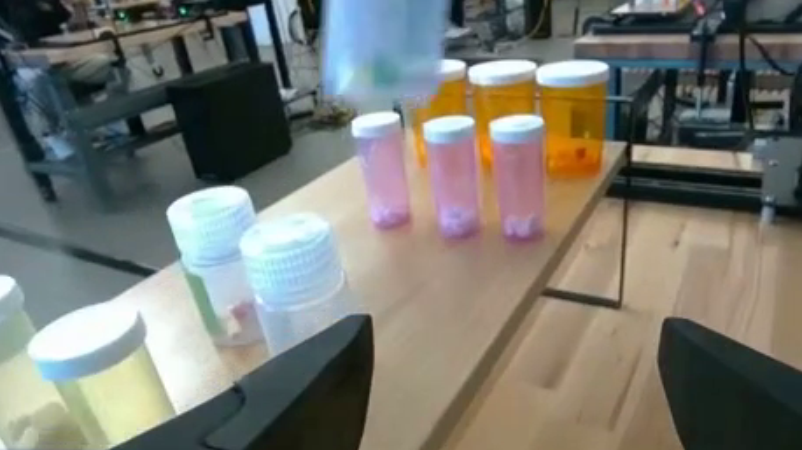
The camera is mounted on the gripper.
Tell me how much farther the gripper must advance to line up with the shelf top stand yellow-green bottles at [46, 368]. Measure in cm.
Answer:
2.6 centimeters.
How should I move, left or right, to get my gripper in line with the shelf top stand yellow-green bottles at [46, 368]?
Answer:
Left.
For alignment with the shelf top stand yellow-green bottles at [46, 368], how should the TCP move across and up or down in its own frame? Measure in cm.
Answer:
11.9 centimeters to the left; 2.2 centimeters down.
